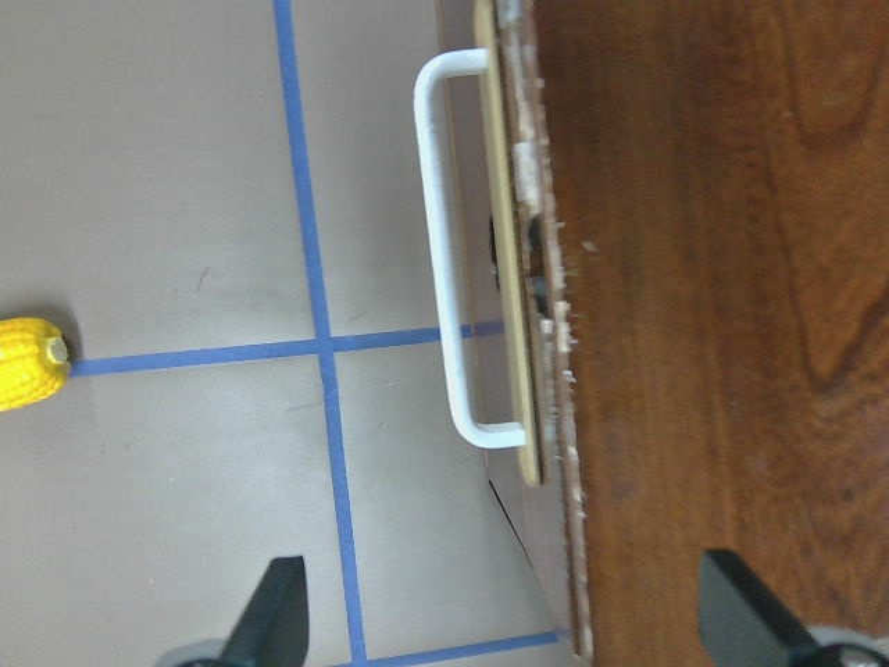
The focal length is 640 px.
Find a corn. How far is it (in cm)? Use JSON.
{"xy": [35, 367], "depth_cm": 35.5}
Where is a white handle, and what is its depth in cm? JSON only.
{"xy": [459, 63], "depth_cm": 25.1}
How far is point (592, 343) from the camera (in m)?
0.227
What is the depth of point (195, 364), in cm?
41.0
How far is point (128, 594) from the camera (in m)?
0.429
